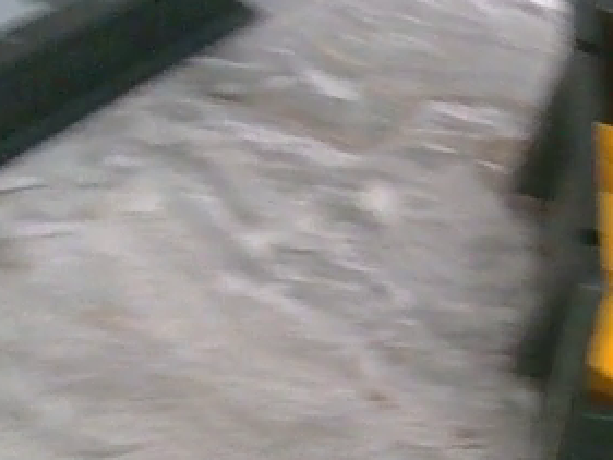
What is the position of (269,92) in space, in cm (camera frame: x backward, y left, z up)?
(-38.5, 1.5, 5.8)

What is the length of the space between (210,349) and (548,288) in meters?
0.117

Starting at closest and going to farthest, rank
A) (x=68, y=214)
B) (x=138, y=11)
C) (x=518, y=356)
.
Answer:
(x=518, y=356) → (x=68, y=214) → (x=138, y=11)

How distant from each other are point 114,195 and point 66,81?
0.152ft

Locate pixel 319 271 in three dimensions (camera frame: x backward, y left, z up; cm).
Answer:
(-32.7, -0.5, -1.6)

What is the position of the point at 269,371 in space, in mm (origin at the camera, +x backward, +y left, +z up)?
(-298, 13, -49)

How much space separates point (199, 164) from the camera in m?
0.355

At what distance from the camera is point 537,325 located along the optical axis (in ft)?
0.936

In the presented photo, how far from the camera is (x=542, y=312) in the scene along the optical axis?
0.924ft

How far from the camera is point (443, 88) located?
15.79 inches

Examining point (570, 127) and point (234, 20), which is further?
point (234, 20)

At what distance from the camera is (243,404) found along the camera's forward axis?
28.9 cm

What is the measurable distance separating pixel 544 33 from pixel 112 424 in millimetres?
289

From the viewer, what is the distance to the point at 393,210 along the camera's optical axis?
0.351 metres

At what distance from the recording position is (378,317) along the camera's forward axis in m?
0.316

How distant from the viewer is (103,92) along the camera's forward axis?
364mm

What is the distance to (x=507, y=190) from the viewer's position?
1.194ft

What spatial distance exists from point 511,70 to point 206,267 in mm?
186

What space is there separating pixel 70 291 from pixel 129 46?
4.24 inches

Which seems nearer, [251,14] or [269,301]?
[269,301]

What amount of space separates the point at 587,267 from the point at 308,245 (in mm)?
123

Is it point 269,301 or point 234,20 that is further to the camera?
point 234,20

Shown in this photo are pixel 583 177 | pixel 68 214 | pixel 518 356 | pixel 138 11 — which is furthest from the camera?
pixel 138 11
